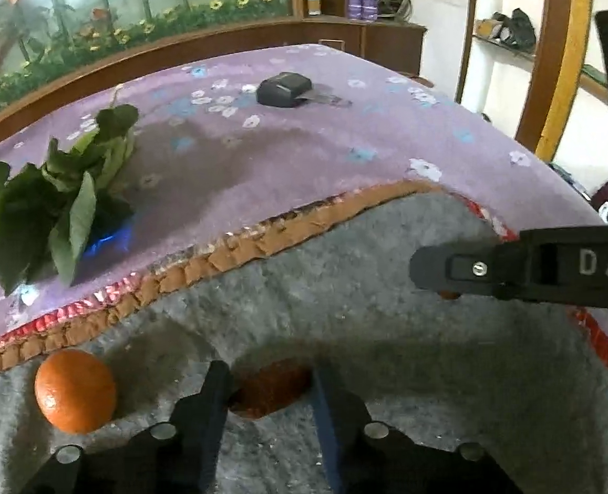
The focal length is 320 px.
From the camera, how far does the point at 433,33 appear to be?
1.203 metres

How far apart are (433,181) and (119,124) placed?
0.703 feet

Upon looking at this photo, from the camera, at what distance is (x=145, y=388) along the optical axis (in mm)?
114

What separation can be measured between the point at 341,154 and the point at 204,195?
4.36 inches

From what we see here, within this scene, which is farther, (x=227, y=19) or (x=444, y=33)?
(x=444, y=33)

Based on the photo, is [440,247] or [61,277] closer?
[440,247]

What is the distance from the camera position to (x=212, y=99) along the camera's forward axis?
347 mm

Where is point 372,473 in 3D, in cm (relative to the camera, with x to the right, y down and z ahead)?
(1.8, 5.2, 6.1)

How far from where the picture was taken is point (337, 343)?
0.438 feet

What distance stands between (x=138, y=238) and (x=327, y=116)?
210 mm

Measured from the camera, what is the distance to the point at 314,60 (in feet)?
1.456

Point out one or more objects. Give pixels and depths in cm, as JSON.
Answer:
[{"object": "grey mat", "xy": [390, 340], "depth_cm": 13.4}, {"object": "red date", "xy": [269, 389], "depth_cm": 10.5}, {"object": "orange", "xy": [74, 398], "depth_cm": 8.5}, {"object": "black car key", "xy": [285, 90], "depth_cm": 30.4}]

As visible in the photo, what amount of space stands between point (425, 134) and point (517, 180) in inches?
3.72

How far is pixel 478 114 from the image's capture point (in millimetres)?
1168

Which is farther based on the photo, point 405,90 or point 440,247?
point 405,90

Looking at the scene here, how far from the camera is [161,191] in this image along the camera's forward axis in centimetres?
21.5

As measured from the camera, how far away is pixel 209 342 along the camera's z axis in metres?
0.130

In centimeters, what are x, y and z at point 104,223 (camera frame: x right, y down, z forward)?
(-12.5, -1.9, 17.8)
